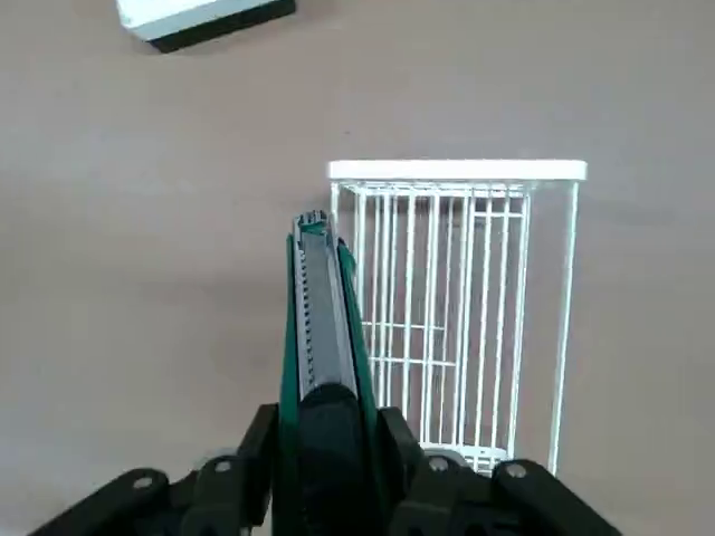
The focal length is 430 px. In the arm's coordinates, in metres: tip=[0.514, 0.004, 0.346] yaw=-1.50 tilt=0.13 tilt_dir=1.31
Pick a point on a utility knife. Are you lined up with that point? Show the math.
Utility knife: pixel (318, 307)
Where the gripper would land: (335, 421)
Offset right in the image ≈ -0.005 m
Offset up in the image ≈ 0.041 m
Image right, in the arm's axes = (cos(yaw), sin(yaw)) = (cos(-1.50), sin(-1.50)) = (0.071, -0.997)
Image up, in the arm's axes = (-sin(yaw), cos(yaw)) = (0.997, 0.071)
Move = offset right * image right + offset up * image up = -0.005 * (0.071, -0.997) + 0.041 * (0.997, 0.071) = (0.041, 0.008) m
New position = tip + move = (0.514, 0.004) + (0.041, 0.008) = (0.555, 0.012) m
Distance to move = sqrt(0.041^2 + 0.008^2) = 0.042 m
Lined up (within 0.02 m)? 0.042 >= 0.02, so no
